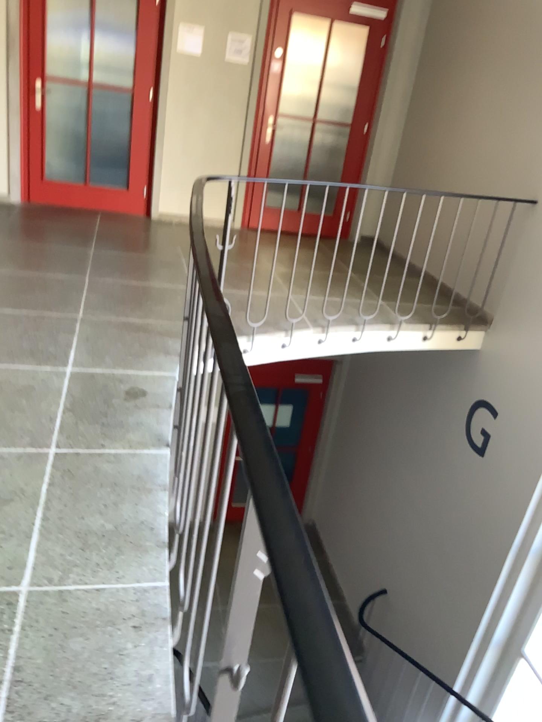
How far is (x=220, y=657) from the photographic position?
3.04 ft

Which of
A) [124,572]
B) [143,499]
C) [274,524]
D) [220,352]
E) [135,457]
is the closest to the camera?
[274,524]

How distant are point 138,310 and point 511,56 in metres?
3.18

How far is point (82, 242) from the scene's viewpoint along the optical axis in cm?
473

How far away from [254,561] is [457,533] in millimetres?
4262

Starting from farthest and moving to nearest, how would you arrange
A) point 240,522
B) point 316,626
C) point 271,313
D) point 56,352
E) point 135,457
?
1. point 271,313
2. point 56,352
3. point 135,457
4. point 240,522
5. point 316,626

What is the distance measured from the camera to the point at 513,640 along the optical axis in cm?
426

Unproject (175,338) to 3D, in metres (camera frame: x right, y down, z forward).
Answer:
(-0.54, -0.11, 3.37)

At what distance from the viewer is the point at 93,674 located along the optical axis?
1467 mm

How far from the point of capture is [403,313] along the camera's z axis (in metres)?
4.21

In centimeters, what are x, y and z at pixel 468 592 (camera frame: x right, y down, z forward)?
(147, 175, 454)

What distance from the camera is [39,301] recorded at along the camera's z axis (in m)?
3.53

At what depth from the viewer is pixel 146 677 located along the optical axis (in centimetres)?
148

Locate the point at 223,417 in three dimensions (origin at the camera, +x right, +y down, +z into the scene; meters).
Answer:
(-0.09, 0.11, 1.11)

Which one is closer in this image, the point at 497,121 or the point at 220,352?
the point at 220,352

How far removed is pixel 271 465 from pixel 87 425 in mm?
1812

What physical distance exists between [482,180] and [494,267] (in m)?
0.67

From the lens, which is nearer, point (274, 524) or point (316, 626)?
point (316, 626)

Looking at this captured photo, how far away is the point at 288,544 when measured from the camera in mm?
628

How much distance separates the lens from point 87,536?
1889mm

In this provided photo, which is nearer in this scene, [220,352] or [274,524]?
[274,524]

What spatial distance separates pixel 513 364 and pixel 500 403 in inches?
12.5

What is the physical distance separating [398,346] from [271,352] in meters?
0.99
